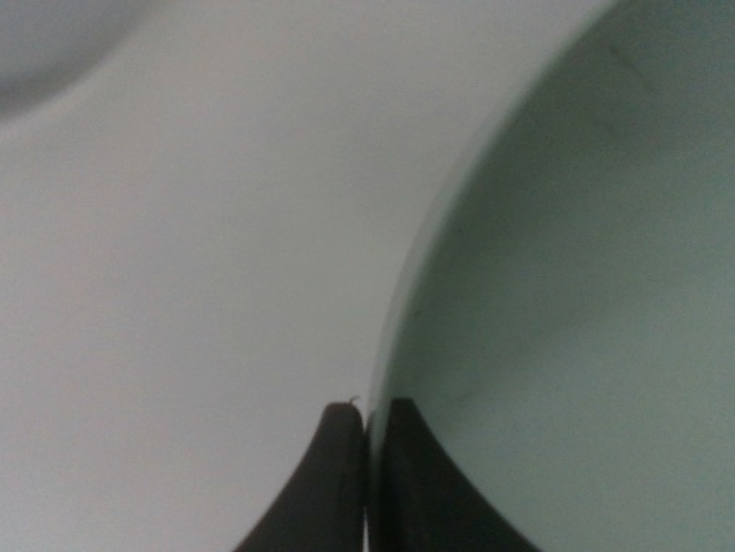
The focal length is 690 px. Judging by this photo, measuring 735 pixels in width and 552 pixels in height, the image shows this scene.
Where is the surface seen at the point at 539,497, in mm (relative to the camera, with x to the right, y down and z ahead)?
(36, 46, 145)

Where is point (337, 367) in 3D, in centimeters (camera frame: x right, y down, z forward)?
(-1.2, 3.7, 27.9)

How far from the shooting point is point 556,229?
0.139 meters

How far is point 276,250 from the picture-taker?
273 mm

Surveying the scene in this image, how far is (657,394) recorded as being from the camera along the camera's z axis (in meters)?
0.149

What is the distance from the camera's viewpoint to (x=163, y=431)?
0.882ft

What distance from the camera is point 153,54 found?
26.3 centimetres

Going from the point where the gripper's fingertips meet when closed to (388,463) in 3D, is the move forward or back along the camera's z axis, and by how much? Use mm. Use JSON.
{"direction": "back", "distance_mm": 23}

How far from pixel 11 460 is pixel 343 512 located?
22.6 centimetres

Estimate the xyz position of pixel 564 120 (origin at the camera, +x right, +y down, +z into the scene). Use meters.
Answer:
(0.038, -0.030, 0.134)

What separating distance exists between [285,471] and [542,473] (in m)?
0.154

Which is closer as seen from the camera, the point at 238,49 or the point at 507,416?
the point at 507,416

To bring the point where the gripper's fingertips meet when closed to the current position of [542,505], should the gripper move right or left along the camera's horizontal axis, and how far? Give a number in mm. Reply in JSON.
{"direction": "right", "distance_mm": 35}

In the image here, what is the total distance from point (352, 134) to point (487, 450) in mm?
166

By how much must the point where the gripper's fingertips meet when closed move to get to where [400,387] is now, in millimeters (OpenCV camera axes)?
(5, -5, 30)

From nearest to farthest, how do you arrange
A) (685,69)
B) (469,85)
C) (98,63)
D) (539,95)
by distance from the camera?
1. (685,69)
2. (539,95)
3. (98,63)
4. (469,85)

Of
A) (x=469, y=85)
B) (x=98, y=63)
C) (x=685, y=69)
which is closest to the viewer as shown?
(x=685, y=69)

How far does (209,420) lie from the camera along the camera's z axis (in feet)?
0.891

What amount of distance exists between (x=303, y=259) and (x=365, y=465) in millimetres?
181

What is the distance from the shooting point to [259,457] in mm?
275

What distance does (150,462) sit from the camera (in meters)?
0.269

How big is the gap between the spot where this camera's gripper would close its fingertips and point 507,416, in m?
0.035

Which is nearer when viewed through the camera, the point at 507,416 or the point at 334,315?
the point at 507,416

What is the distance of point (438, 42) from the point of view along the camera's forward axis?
281 millimetres

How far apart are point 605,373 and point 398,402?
0.055 m

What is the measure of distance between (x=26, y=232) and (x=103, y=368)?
58 mm

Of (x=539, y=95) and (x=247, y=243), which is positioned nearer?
(x=539, y=95)
